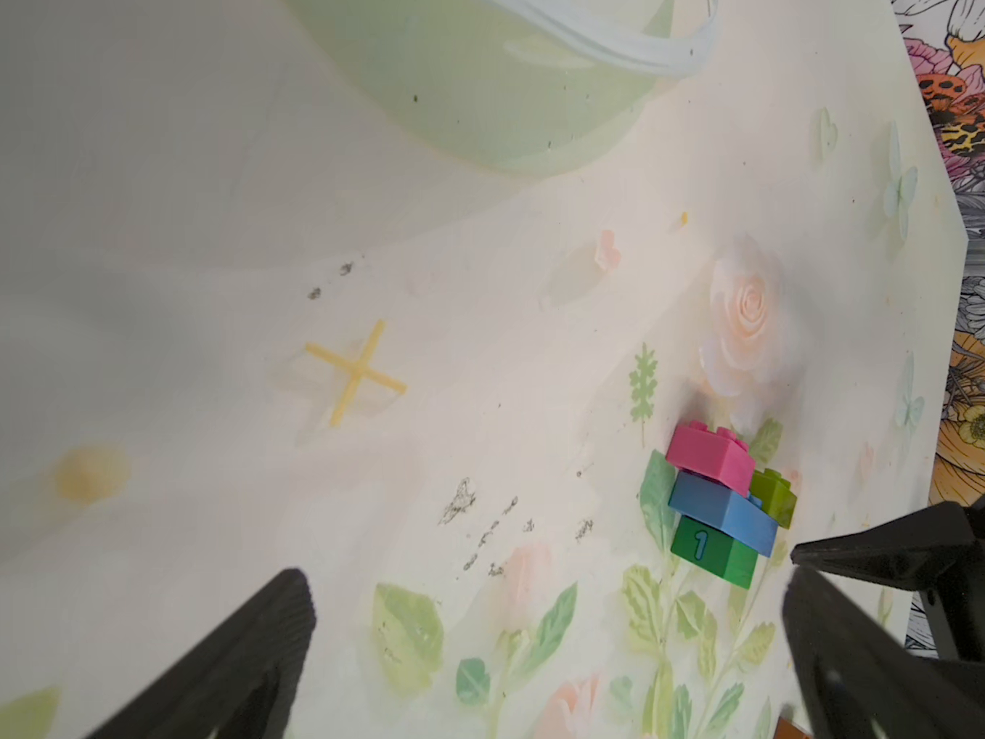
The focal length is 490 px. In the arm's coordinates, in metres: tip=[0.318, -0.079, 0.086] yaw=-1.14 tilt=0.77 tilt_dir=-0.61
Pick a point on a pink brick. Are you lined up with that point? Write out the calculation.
Pink brick: pixel (710, 454)
Where the gripper would land, going straight down: (392, 466)
Gap right in the image ≈ 0.152 m
Gap up in the image ≈ -0.028 m, ignoring height (the point only appears above the landing spot because of the viewpoint)
Image right, in the arm's axes = (cos(yaw), sin(yaw)) = (cos(-1.14), sin(-1.14)) = (0.418, -0.909)
Image up, in the arm's axes = (-sin(yaw), cos(yaw)) = (0.909, 0.418)
Move = gap right × image right + gap up × image up = 0.152 × (0.418, -0.909) + (-0.028) × (0.909, 0.418) = (0.038, -0.150) m
Target = tip + move = (0.318, -0.079) + (0.038, -0.150) = (0.356, -0.229) m
Length of the move = √(0.038² + (-0.150)²) = 0.155 m
Lined up (within 0.02 m)? 0.155 ≥ 0.02, so no
